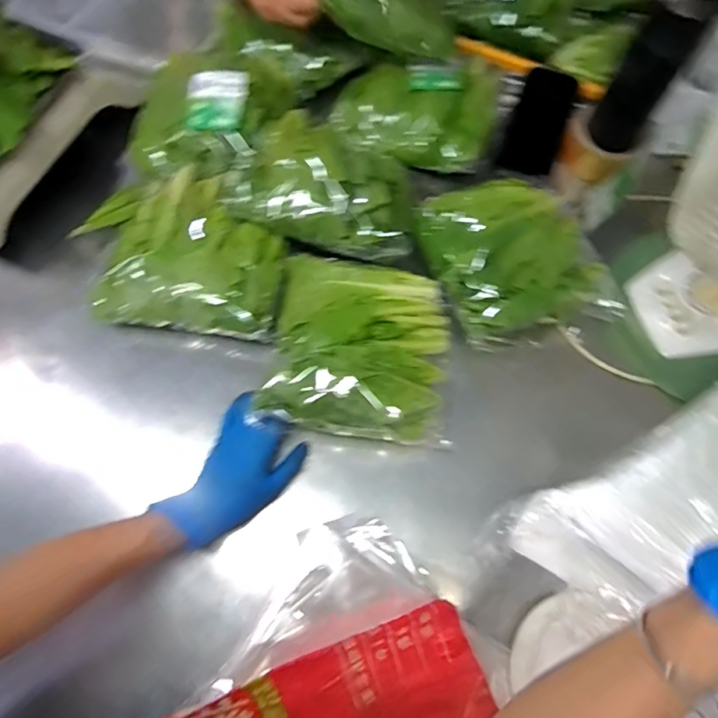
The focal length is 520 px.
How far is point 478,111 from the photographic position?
0.631 metres

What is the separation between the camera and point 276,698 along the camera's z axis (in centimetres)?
42.4

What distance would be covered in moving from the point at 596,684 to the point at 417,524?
24.4 centimetres

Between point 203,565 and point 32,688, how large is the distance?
0.582 ft

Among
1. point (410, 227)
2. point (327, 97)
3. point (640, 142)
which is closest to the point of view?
point (410, 227)

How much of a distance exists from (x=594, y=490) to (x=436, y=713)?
0.242 m

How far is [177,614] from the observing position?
0.503 m

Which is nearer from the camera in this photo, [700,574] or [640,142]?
[700,574]

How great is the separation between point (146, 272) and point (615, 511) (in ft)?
1.726

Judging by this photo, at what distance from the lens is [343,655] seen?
424 mm

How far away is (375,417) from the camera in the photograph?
49.5 cm

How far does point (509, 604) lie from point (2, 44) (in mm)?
792

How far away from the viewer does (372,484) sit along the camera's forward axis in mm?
539

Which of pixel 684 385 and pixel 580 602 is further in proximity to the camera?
pixel 684 385

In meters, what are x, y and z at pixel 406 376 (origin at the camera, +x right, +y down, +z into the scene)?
(0.048, 0.017, 0.517)

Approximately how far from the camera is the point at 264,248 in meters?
0.585

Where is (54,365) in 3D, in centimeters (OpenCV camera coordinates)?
(-34.1, 0.7, 58.1)

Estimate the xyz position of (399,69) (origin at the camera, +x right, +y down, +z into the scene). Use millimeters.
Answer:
(51, -361, 649)

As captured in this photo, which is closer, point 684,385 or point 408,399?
point 408,399

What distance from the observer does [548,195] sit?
605mm

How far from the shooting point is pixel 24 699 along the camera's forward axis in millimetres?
471

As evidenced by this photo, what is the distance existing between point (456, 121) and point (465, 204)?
0.385ft

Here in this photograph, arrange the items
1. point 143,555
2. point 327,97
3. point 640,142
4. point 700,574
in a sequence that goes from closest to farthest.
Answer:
point 700,574 → point 143,555 → point 640,142 → point 327,97
